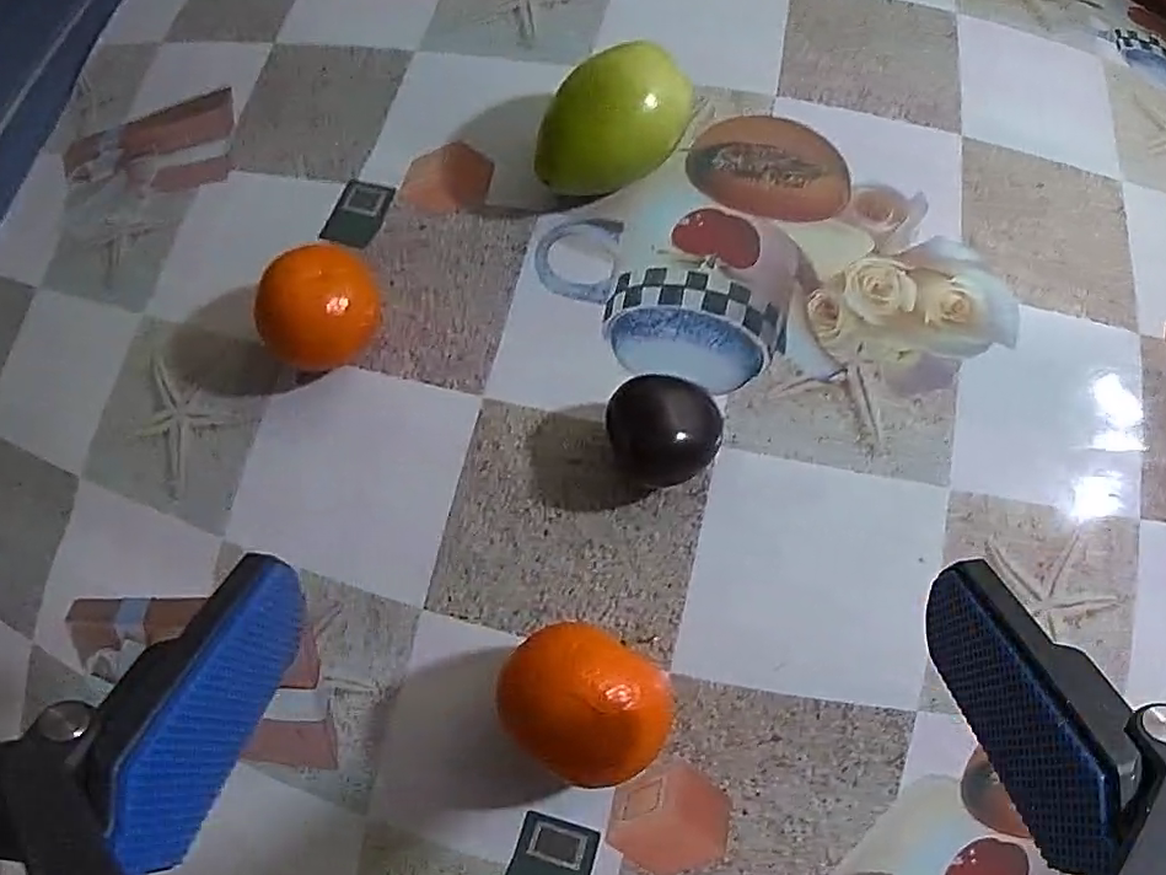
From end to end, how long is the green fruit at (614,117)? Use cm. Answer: around 5.5 centimetres
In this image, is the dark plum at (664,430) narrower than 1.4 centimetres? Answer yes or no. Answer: No
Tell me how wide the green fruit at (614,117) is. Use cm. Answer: roughly 3.9 centimetres
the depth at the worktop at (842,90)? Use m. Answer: Looks like 0.247 metres.
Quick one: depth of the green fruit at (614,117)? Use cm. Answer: Somewhere near 21.0 centimetres.
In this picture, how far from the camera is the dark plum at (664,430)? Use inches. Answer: Somewhere near 7.2 inches.
